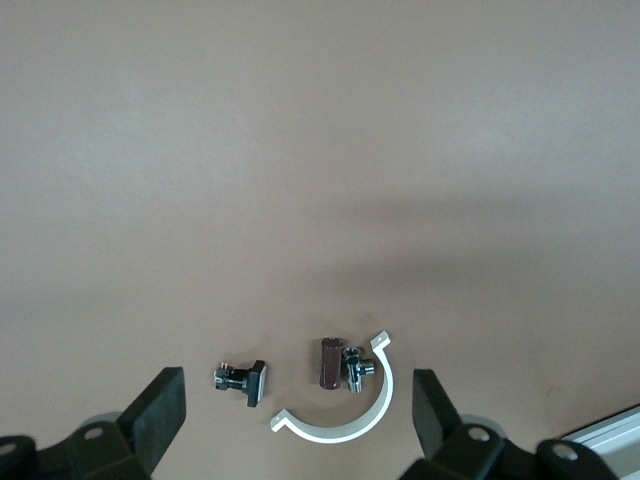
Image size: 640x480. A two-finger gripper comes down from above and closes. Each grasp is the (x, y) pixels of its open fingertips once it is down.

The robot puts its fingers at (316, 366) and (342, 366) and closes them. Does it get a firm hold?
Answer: Yes

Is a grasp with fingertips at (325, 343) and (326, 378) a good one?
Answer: No

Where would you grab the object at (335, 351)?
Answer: [[313, 360], [346, 353]]

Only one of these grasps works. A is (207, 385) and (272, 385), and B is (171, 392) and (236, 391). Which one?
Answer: A

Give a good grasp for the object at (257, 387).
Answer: [[208, 373], [273, 374]]

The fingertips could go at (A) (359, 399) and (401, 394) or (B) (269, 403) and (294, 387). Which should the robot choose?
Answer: A

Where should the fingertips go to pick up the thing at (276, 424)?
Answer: [[363, 391], [393, 414]]

